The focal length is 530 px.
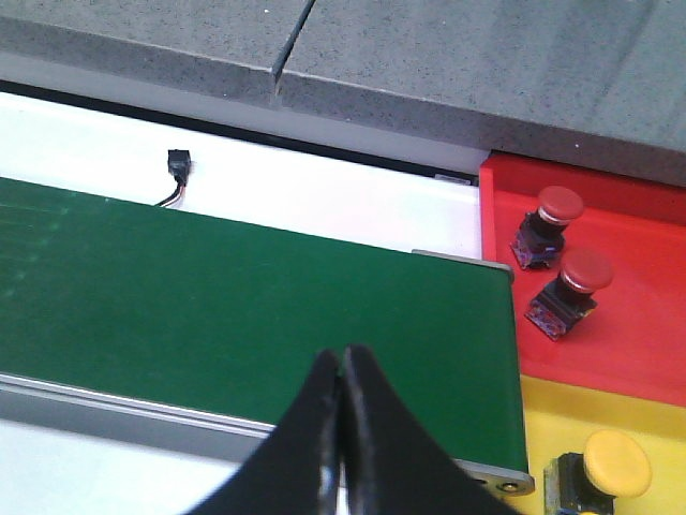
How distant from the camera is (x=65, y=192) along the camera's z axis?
1.299ft

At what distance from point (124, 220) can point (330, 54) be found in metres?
0.26

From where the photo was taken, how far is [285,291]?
0.36 meters

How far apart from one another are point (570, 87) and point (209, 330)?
0.42 metres

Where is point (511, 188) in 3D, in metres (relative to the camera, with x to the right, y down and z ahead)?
(0.178, -0.059, 0.548)

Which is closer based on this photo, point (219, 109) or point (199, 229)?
point (199, 229)

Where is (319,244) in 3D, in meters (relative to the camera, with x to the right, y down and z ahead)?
(-0.015, -0.001, 0.391)

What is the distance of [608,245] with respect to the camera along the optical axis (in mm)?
516

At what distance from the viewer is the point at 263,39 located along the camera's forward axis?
1.715 ft

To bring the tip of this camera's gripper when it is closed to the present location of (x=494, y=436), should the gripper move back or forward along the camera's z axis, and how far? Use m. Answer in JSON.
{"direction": "forward", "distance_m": 0.194}

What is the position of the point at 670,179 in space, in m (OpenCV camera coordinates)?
(0.312, -0.062, 0.502)

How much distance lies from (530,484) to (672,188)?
35.9cm

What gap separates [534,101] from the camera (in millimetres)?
504

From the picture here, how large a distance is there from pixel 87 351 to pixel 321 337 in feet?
0.46

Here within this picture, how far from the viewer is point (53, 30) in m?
0.50

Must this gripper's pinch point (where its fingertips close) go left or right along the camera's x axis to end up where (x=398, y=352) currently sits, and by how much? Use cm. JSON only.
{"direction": "right", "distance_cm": 3.5}

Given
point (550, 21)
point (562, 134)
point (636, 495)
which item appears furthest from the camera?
point (550, 21)

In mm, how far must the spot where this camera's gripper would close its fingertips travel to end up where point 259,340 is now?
227

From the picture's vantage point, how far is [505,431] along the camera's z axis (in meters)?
0.31

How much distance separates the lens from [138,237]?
37.7cm

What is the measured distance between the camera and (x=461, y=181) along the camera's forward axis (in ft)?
1.84

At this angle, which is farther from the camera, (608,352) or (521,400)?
(608,352)

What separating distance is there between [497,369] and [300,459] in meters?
0.29

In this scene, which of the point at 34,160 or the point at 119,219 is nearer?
the point at 119,219

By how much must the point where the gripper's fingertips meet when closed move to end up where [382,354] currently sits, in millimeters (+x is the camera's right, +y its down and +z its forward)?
(24, 38, 221)

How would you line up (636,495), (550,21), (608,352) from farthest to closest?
(550,21) > (608,352) > (636,495)

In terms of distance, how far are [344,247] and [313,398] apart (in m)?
0.30
